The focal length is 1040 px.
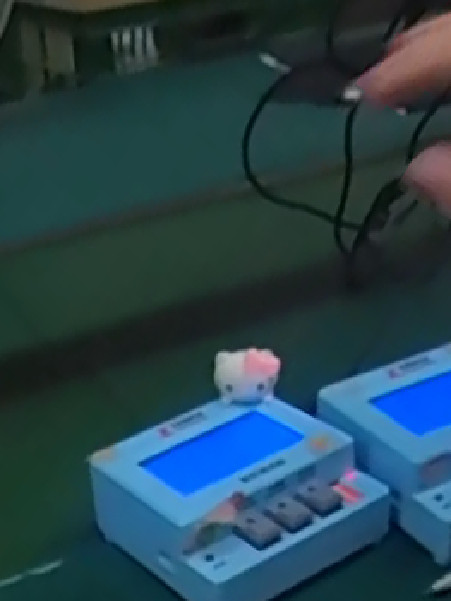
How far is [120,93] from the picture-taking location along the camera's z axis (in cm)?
150.3

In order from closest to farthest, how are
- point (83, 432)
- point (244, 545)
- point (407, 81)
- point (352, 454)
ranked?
point (407, 81) → point (244, 545) → point (352, 454) → point (83, 432)

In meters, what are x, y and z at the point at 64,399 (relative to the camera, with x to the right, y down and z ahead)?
(-0.095, 0.059, 0.610)

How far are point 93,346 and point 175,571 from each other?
244 mm

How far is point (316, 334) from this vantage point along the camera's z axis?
757 millimetres

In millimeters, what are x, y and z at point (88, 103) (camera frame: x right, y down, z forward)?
(-201, -287, 1530)

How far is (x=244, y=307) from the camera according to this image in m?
0.75

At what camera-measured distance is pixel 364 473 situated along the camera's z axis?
19.13 inches

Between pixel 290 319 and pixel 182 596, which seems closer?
pixel 182 596

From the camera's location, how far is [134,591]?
461mm

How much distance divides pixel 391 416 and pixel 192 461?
0.314 feet

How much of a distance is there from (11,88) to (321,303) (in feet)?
3.81

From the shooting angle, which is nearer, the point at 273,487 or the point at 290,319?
the point at 273,487

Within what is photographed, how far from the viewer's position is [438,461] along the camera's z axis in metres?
0.47

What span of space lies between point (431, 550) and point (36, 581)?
7.03 inches

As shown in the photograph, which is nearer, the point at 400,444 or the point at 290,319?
the point at 400,444

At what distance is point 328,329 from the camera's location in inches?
30.16

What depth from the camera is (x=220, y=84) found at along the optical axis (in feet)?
4.72

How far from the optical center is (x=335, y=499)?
1.508 feet

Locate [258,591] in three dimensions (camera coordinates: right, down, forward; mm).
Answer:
(14, 122, 434)

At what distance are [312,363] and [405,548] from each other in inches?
11.43

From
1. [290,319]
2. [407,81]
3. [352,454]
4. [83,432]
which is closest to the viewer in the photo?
[407,81]
